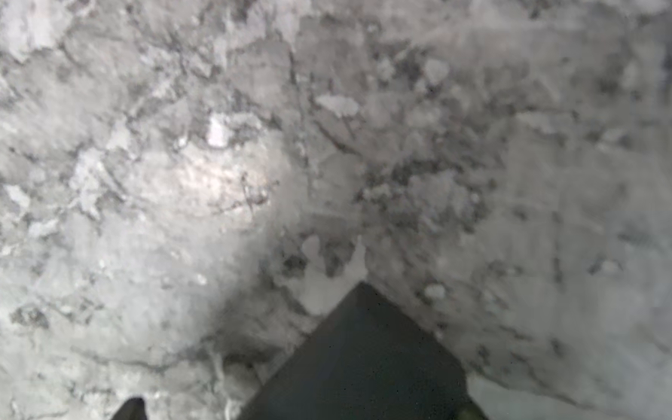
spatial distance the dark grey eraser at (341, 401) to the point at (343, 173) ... 0.04 m
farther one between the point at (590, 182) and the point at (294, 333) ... the point at (294, 333)
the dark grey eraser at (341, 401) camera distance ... 0.09 m
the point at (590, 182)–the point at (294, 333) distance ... 0.06 m
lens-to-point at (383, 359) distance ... 0.09 m
